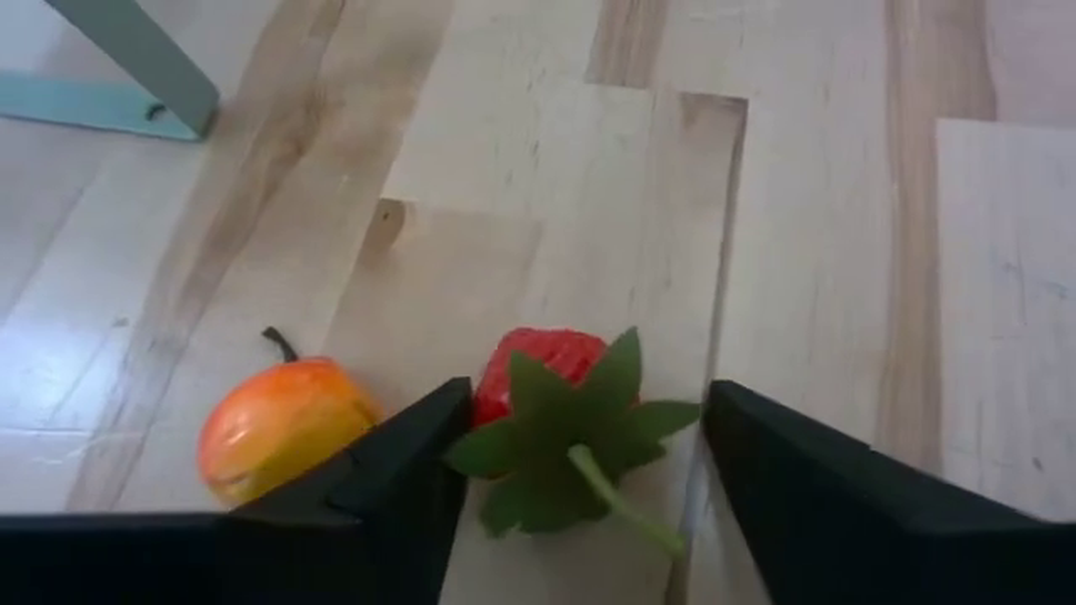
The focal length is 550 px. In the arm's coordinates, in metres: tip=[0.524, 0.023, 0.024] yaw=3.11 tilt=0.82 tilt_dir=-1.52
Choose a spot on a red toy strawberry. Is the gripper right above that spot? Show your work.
Red toy strawberry: pixel (535, 373)
Spot straight below the gripper: (593, 402)
Gap right in the image ≈ -0.009 m
Gap up in the image ≈ -0.003 m
Image right, in the arm's axes = (cos(yaw), sin(yaw)) = (cos(3.11), sin(3.11)) = (-1.000, 0.032)
Image up, in the arm's axes = (-sin(yaw), cos(yaw)) = (-0.032, -1.000)
Move = gap right × image right + gap up × image up = -0.009 × (-1.000, 0.032) + (-0.003) × (-0.032, -1.000) = (0.009, 0.003) m
New position = tip + move = (0.524, 0.023) + (0.009, 0.003) = (0.533, 0.026) m
Length of the move = √(0.009² + 0.003²) = 0.009 m
Lined up (within 0.02 m)? 0.009 < 0.02, so yes
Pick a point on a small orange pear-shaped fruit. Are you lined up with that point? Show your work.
Small orange pear-shaped fruit: pixel (283, 429)
Spot straight below the gripper: (593, 402)
Gap right in the image ≈ -0.054 m
Gap up in the image ≈ -0.010 m
Image right, in the arm's axes = (cos(yaw), sin(yaw)) = (cos(3.11), sin(3.11)) = (-1.000, 0.032)
Image up, in the arm's axes = (-sin(yaw), cos(yaw)) = (-0.032, -1.000)
Move = gap right × image right + gap up × image up = -0.054 × (-1.000, 0.032) + (-0.010) × (-0.032, -1.000) = (0.054, 0.008) m
New position = tip + move = (0.524, 0.023) + (0.054, 0.008) = (0.578, 0.031) m
Length of the move = √(0.054² + 0.008²) = 0.055 m
Lined up (within 0.02 m)? 0.055 ≥ 0.02, so no
